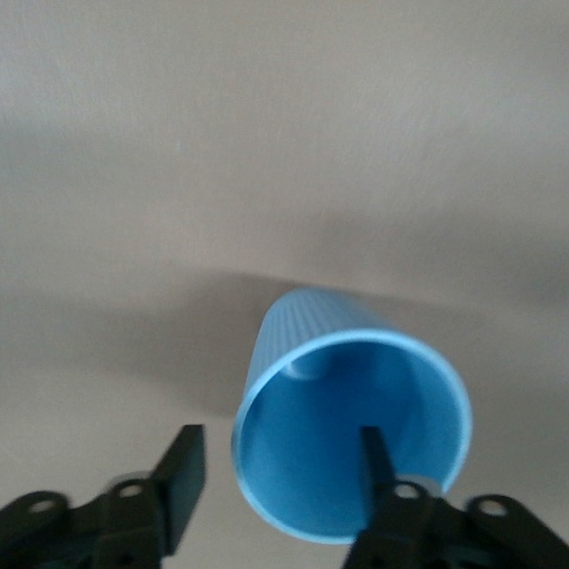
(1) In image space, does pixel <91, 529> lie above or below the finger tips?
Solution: below
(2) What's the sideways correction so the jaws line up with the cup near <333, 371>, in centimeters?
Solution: 2.3 to the right
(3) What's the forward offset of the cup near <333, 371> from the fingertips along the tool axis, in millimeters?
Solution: 88
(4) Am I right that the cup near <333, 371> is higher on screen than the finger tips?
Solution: yes
